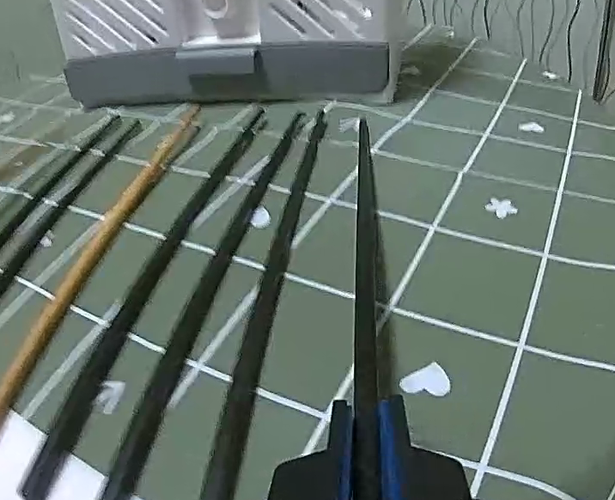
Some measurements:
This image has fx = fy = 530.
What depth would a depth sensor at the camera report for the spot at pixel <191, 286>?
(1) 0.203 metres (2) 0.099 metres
(1) 0.203 metres
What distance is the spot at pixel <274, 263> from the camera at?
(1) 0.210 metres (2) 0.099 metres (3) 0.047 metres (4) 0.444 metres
(1) 0.210 metres
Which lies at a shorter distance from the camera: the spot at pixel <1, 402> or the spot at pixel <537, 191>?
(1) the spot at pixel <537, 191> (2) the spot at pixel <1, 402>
(2) the spot at pixel <1, 402>
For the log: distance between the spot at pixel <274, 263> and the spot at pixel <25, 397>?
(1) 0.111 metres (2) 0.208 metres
(1) 0.111 metres
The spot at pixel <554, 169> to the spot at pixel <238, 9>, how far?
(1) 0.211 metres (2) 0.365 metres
(1) 0.211 metres
